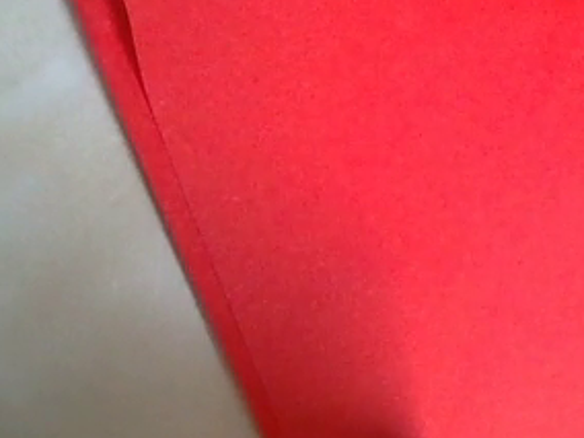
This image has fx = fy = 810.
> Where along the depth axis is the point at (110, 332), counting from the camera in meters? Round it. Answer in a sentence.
I'd say 0.08 m.
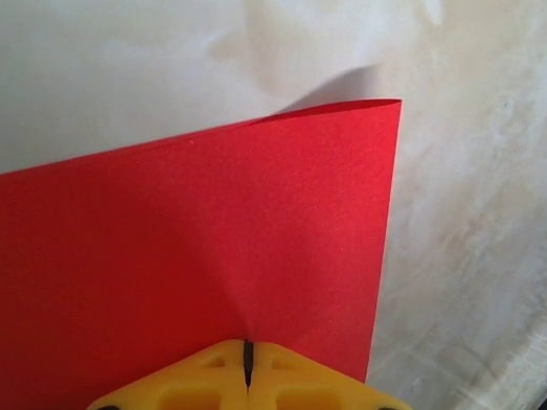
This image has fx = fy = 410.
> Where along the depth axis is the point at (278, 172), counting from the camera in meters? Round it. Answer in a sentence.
I'd say 0.08 m.
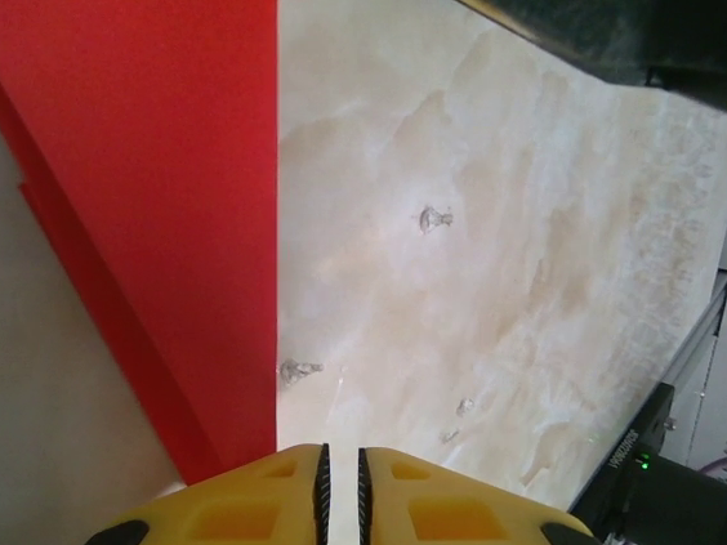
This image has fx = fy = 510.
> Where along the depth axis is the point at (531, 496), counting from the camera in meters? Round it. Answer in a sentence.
I'd say 0.24 m.
